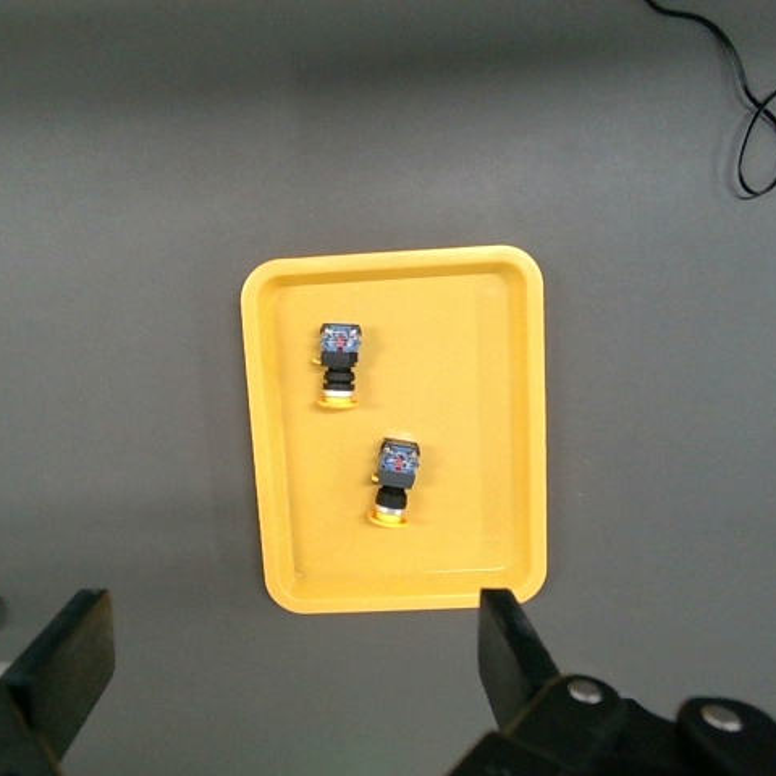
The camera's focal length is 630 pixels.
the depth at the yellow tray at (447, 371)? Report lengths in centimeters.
About 58.4 cm.
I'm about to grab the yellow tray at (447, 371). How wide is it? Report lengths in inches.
Something like 10.3 in.
